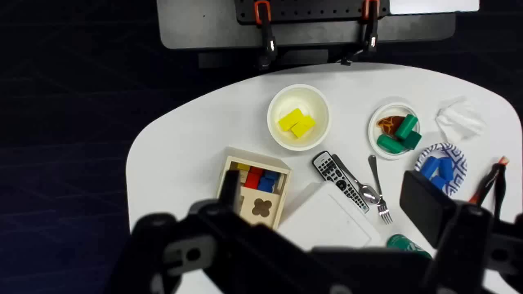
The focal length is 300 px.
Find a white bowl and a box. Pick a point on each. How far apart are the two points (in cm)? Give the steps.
White bowl: at (314, 102), depth ≈ 71.6 cm
Box: at (262, 157), depth ≈ 70.6 cm
Gap across the image ≈ 18.1 cm
Depth gap = 71.6 - 70.6 = 1.0 cm
Total distance = √(gap across the image² + depth gap²) = √(18.1² + 1.0²) = 18.1 cm
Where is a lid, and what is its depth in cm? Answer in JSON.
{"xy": [248, 210], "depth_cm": 66.4}
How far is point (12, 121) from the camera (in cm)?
132.6
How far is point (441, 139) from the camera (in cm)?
79.2
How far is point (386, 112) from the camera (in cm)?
75.8
